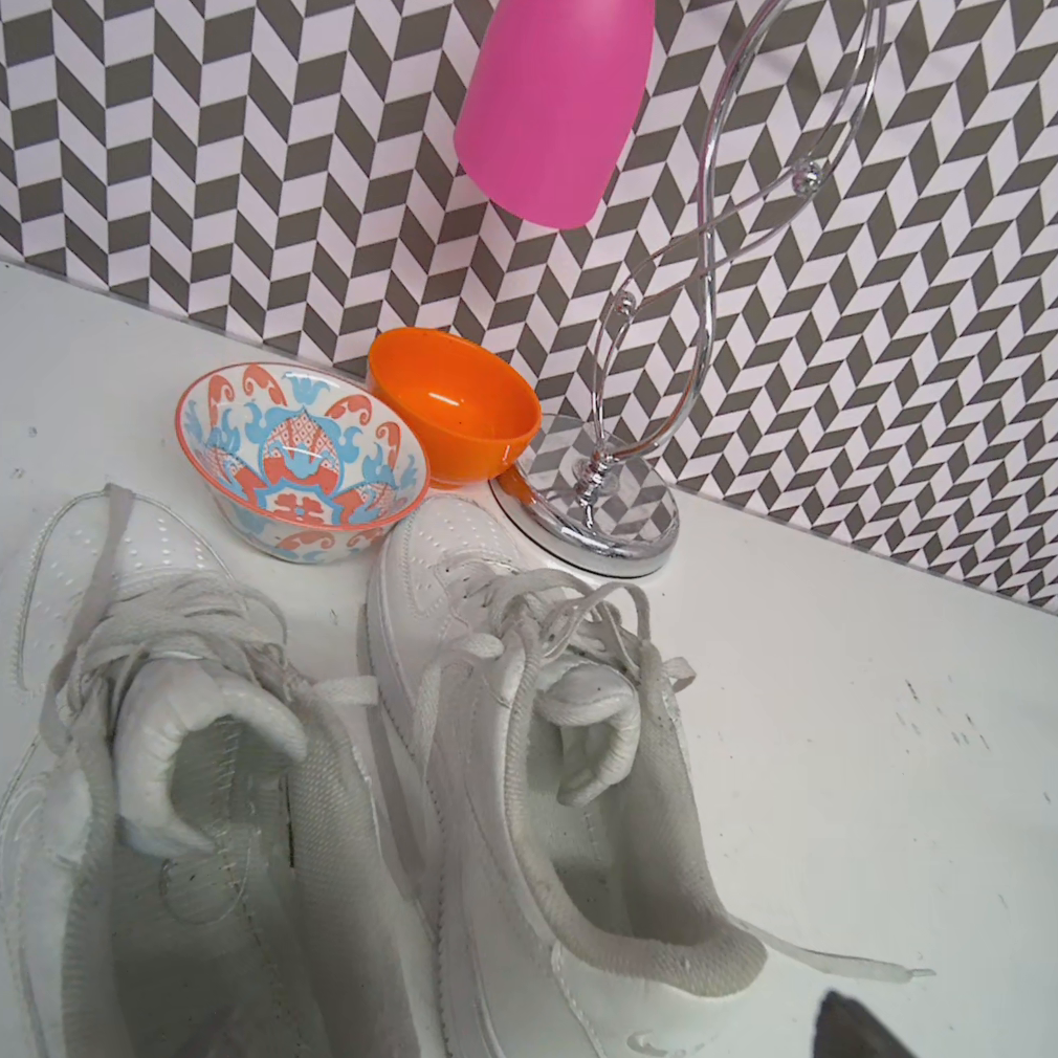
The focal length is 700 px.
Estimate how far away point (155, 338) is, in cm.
46.9
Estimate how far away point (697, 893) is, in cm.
22.9
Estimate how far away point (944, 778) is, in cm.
49.1
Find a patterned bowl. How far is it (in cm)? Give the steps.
Position in the image: (305, 462)
Edge pixels: (221, 368), (378, 541)
Apparent size = sqrt((378 - 221)^2 + (541 - 368)^2) = 234 px
True size ≈ 12.7 cm
Depth = focal length * true size / apparent size = 700 * 12.7 / 234 = 38.0 cm
